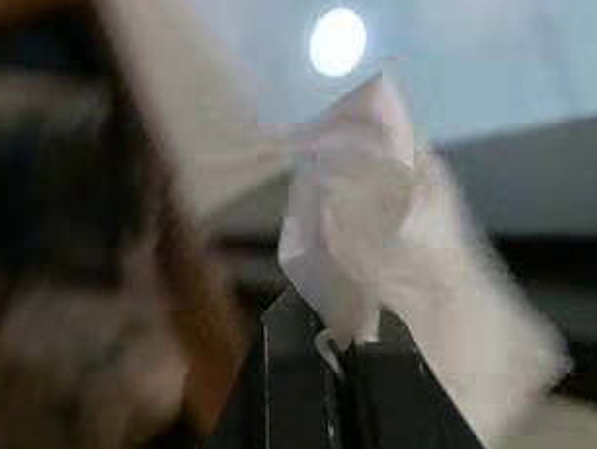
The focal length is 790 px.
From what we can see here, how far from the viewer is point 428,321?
4.57 inches

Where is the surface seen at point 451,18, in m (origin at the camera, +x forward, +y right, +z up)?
(0.828, 0.158, 0.213)

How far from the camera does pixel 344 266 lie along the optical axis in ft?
0.297

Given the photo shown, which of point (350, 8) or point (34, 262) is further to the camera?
point (350, 8)

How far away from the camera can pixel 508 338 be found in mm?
136

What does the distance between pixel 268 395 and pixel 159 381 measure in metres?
0.497

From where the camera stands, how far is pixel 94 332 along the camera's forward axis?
51.5 centimetres

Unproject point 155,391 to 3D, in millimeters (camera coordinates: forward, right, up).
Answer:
(559, -101, -118)

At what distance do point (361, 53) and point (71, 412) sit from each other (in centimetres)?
45.6

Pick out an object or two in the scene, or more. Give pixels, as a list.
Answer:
- crumpled white paper (385, 219)

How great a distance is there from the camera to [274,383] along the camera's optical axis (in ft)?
0.258

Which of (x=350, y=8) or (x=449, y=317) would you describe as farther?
(x=350, y=8)

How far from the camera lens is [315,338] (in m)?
0.086

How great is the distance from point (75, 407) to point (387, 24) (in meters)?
0.489

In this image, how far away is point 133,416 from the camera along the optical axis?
1.861 feet

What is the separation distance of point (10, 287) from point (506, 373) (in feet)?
1.348

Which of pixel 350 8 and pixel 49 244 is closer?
pixel 49 244

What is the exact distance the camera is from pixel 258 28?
2.542 feet
